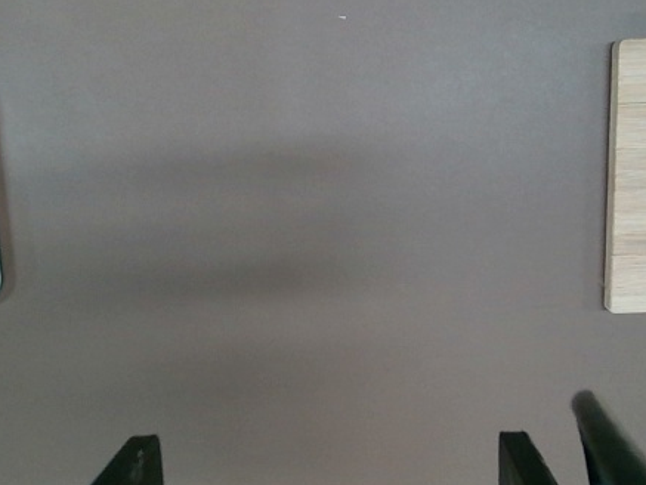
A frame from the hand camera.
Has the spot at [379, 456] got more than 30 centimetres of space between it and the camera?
Yes

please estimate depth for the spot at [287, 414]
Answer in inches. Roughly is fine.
22 inches

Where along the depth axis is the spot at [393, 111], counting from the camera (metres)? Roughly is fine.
0.49 metres

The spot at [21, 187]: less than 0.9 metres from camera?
Yes

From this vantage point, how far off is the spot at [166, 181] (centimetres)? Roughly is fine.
53 centimetres

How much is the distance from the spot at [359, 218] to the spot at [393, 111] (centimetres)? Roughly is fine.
10 centimetres

